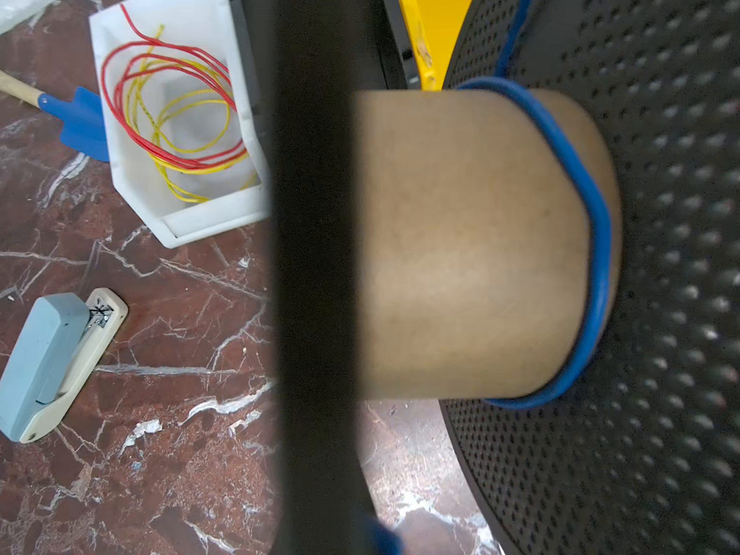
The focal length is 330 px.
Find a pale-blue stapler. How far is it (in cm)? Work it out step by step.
Pixel: (69, 328)
Opposite edges: (3, 432), (85, 302)
Span in the image = sqrt((85 - 3)^2 + (432 - 302)^2) = 154 px
Real span: about 13.8 cm
Depth = focal length * real span / span in the image = 330 * 13.8 / 154 = 29.6 cm
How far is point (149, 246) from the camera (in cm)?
33.9
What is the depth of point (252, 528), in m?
0.30
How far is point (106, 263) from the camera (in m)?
0.35
